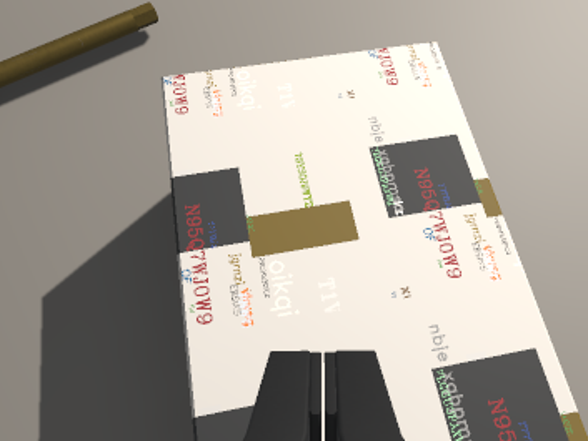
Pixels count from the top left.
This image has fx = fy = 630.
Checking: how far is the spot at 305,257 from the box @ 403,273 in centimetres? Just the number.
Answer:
2.6
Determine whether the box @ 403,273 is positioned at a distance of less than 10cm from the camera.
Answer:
no
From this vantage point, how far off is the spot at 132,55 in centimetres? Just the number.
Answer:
27.4
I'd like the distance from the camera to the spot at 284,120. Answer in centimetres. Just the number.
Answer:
18.4
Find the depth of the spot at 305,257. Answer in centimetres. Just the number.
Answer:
16.5
